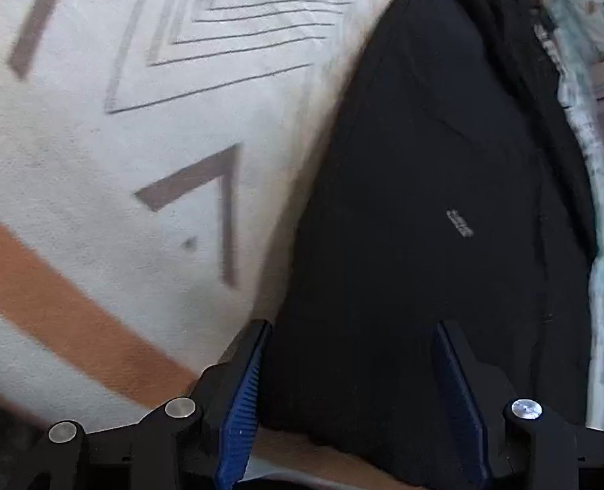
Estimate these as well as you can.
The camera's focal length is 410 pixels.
> Is it pixel [182, 450] or pixel [118, 277] that's closer to the camera?
[a] pixel [182, 450]
[b] pixel [118, 277]
a
> In three-dimensional space, how far apart are pixel [273, 194] and pixel [311, 425]?
[a] 0.073m
[b] 0.129m
a
> please estimate depth for pixel [227, 298]
[a] 0.115m
[b] 0.054m
[c] 0.079m
a
> From pixel [115, 24], how far is pixel [227, 298]?
[a] 0.084m
[b] 0.163m
a
> Depth check: is pixel [311, 425] in front of pixel [598, 112] from the camera's point of view?
[a] No
[b] Yes
b
> Does the camera see pixel [273, 194] from a shorter distance than pixel [115, 24]?
[a] No
[b] Yes
a
> Checking: how far is pixel [118, 277] from pixel [182, 450]?
[a] 0.069m
[b] 0.043m
b
